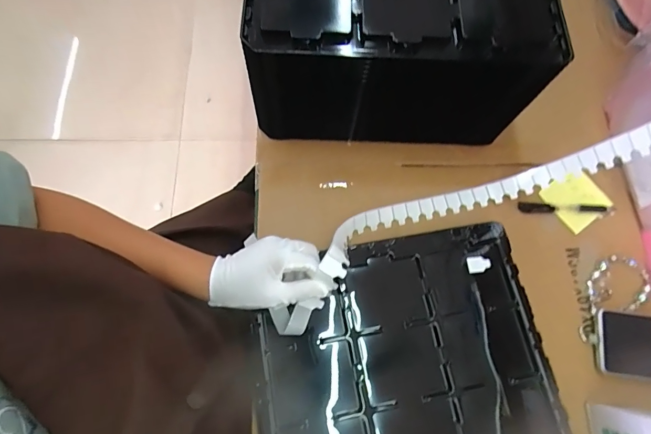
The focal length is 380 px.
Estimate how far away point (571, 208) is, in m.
0.535
